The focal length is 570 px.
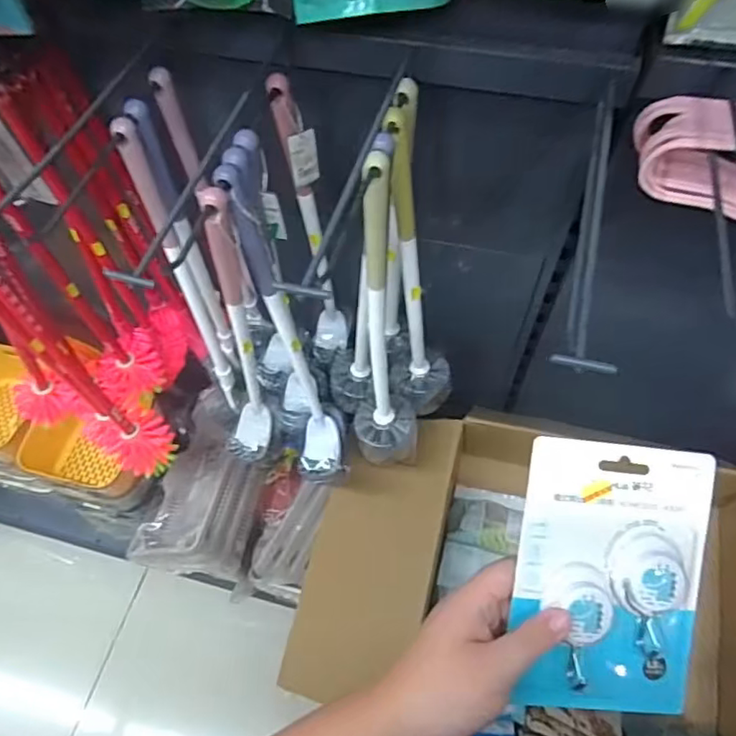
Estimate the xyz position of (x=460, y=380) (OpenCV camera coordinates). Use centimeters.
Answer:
(17.0, 2.3, 104.6)

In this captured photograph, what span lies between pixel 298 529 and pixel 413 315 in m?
0.531

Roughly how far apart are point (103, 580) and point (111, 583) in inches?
1.12

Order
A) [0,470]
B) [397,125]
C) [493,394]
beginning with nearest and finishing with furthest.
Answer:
[397,125] < [493,394] < [0,470]

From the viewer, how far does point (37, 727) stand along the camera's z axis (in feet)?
5.331

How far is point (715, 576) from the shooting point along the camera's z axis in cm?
90.6

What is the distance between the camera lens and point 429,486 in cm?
88.1

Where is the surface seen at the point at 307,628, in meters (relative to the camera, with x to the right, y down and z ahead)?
(-0.093, 0.401, 0.877)

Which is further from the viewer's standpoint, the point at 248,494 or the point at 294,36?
the point at 248,494

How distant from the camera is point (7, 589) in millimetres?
1627

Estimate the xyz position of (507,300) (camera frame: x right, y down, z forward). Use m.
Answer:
(0.218, -0.105, 0.891)

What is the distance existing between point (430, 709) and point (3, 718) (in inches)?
70.63

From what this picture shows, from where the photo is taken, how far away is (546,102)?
1.885ft

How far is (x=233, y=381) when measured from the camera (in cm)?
89.3

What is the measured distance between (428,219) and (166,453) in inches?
21.61

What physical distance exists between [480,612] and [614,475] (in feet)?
0.417

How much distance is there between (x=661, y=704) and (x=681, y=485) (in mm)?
150

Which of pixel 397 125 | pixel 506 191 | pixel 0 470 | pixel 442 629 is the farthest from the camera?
pixel 0 470

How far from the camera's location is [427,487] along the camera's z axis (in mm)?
881

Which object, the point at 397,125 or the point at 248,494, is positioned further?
the point at 248,494

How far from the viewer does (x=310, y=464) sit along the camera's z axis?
2.639ft

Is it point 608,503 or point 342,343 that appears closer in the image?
point 608,503

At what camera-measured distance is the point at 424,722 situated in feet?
1.076
